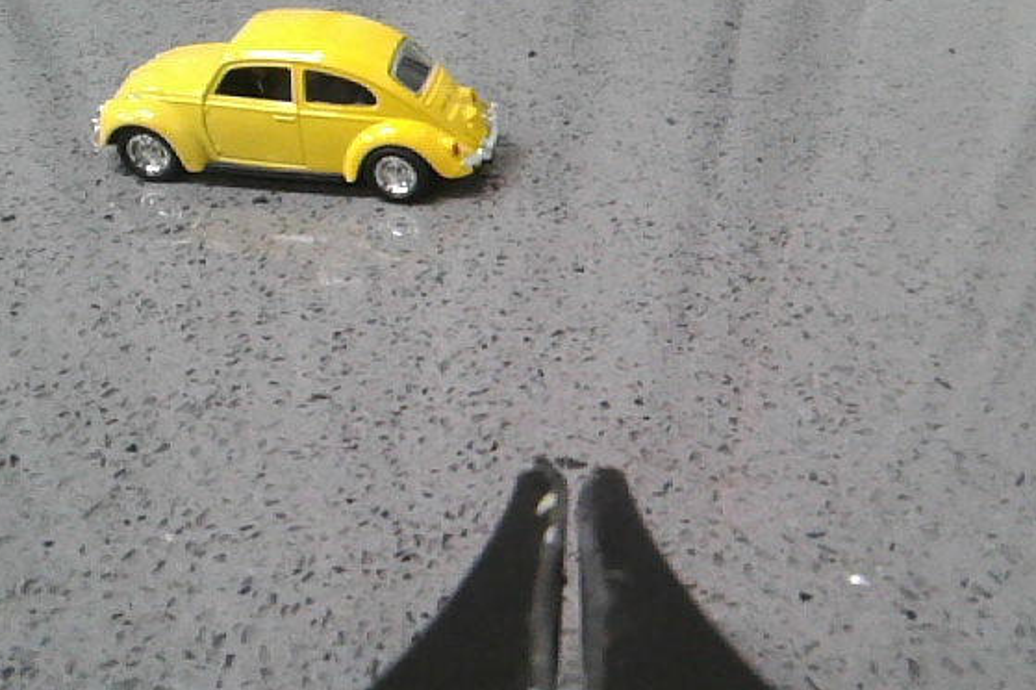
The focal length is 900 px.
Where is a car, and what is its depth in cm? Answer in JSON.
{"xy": [295, 104], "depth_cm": 24.8}
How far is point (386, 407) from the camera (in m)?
0.195
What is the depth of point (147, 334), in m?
0.209
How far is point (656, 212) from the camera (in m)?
0.265
